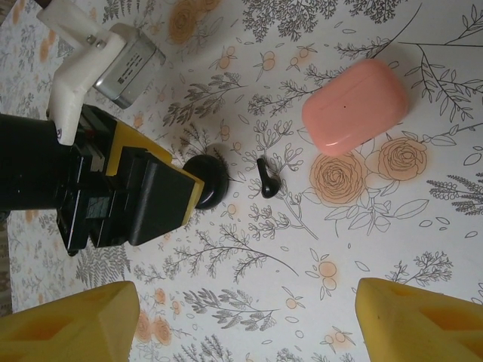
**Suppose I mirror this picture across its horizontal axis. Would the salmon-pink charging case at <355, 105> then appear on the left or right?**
Right

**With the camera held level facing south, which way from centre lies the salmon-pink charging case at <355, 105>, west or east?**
West

